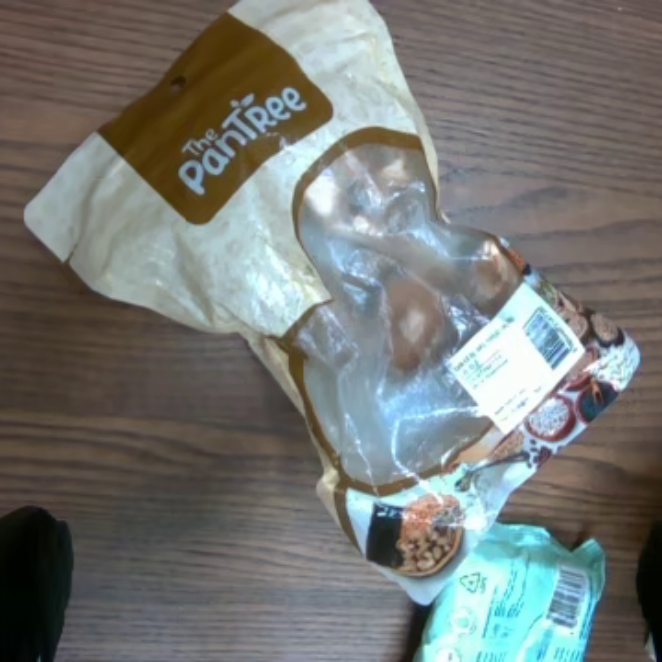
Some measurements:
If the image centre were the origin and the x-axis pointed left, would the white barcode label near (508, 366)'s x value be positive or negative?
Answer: Negative
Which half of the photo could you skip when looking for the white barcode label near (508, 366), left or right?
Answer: Left
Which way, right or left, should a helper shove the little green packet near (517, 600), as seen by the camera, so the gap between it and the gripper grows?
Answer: Right
